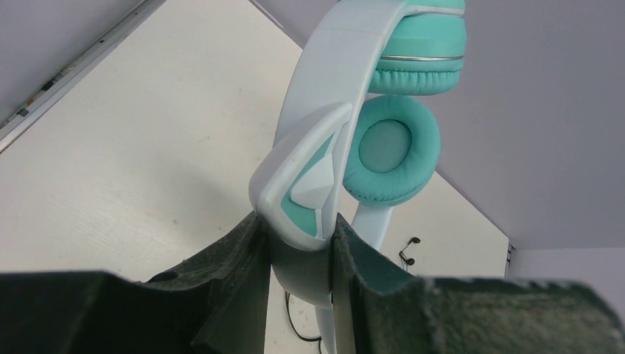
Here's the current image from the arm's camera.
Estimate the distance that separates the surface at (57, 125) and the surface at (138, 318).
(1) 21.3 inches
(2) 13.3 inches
(1)
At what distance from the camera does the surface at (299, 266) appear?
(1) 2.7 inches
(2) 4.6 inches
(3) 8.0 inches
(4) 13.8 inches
(2)
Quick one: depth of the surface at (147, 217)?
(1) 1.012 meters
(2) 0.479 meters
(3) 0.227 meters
(2)
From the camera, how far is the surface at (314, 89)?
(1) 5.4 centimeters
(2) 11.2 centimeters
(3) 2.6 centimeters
(2)
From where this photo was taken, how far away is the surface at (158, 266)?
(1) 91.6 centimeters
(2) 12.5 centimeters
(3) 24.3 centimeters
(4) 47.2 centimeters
(4)
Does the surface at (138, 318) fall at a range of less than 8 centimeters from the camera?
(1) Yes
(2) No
(1)
